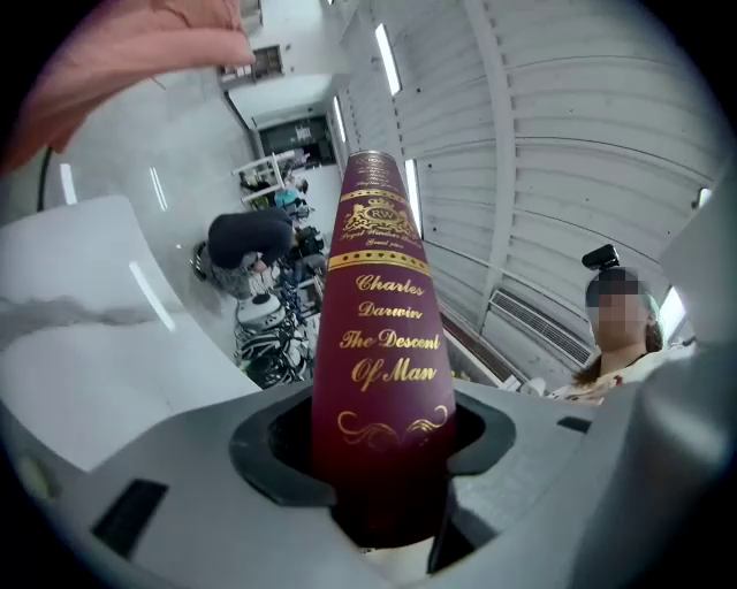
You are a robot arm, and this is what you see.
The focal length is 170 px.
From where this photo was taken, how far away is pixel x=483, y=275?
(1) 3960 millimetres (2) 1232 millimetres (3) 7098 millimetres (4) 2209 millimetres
4
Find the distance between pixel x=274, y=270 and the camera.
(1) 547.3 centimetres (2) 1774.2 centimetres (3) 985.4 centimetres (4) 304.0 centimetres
4
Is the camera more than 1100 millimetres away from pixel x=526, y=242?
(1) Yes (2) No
1
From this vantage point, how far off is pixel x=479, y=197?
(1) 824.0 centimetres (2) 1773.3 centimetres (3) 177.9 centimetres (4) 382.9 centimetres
3
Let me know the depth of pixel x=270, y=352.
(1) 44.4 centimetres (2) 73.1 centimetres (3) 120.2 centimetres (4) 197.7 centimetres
3
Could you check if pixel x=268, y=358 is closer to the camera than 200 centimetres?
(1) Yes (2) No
1
